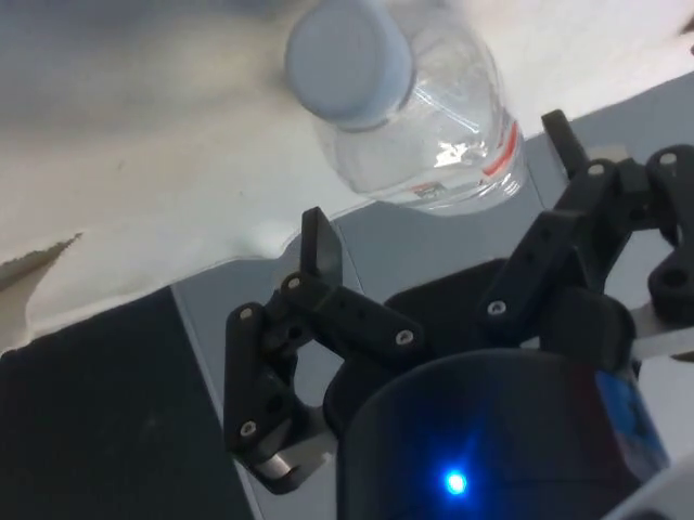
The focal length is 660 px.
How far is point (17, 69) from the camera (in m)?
0.164
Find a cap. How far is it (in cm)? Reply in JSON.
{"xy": [350, 56], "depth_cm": 17.0}
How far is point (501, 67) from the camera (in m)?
0.341
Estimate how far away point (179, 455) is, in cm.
125.0
